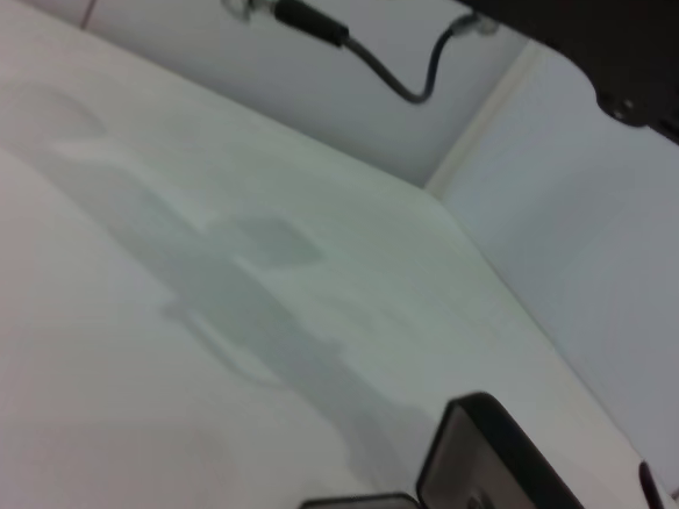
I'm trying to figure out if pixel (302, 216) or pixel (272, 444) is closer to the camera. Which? That's pixel (272, 444).
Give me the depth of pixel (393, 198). It's roughly 67.4 cm from the lens.
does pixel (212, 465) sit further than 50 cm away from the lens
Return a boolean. False
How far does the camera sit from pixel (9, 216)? Somewhere near 33.5 cm.
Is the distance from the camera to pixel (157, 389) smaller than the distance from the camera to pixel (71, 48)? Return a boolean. True
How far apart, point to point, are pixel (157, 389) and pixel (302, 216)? Around 24.7 cm.
